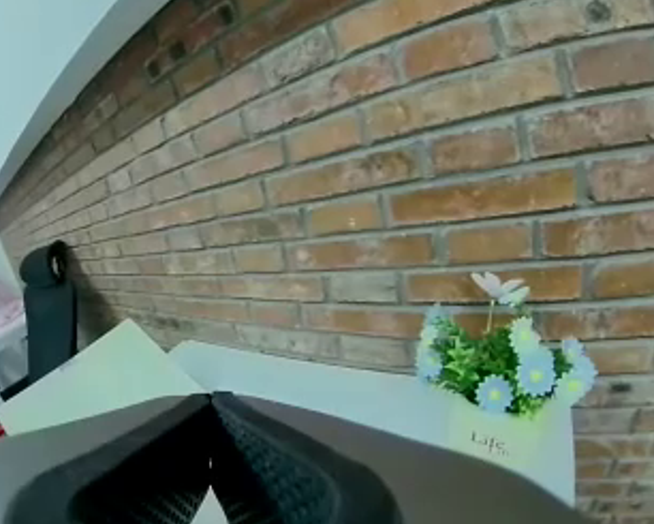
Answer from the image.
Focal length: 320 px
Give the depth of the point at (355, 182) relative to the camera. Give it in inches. 18.2 inches
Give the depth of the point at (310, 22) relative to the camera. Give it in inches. 15.0 inches
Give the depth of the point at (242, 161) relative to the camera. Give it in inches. 20.4 inches
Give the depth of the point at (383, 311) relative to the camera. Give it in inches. 21.0 inches
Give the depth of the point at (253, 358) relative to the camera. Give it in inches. 27.1 inches
